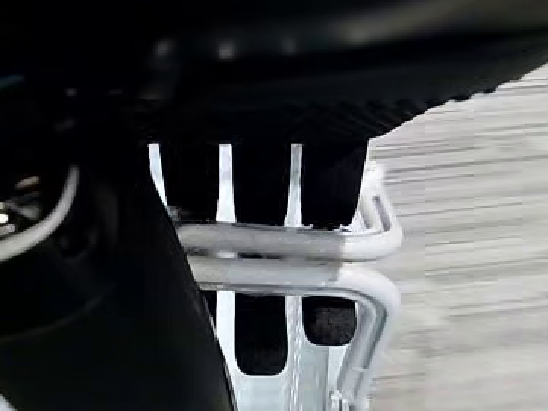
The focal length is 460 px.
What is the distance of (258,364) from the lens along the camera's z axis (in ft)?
0.413

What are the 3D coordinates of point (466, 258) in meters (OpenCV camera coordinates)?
(0.311, 0.089, 0.772)

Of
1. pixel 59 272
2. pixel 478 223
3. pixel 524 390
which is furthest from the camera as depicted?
pixel 478 223

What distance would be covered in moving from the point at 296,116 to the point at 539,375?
72.8 cm

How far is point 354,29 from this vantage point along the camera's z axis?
54mm

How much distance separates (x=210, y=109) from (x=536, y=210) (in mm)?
902

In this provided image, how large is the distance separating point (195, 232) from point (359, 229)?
37 mm

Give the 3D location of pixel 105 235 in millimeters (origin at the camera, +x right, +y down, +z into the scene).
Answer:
(-23, 4, 60)

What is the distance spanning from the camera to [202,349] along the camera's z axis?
7.9 cm

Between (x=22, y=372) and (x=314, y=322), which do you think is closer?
(x=22, y=372)

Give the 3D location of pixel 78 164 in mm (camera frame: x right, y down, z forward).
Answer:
(-25, -5, 59)

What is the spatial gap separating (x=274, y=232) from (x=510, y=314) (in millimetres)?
720

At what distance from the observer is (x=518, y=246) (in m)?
0.788

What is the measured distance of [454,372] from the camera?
643 mm

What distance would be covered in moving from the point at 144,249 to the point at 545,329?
0.770 m

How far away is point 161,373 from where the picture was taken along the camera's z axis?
0.071 metres

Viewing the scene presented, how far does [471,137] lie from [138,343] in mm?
987

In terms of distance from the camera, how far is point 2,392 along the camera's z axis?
0.063 metres

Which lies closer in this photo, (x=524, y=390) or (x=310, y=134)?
(x=310, y=134)

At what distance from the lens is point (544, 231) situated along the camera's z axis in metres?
0.809

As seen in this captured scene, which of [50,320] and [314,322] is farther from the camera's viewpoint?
[314,322]

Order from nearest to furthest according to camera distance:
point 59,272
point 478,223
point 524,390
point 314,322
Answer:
point 59,272
point 314,322
point 524,390
point 478,223

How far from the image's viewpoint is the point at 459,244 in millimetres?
790
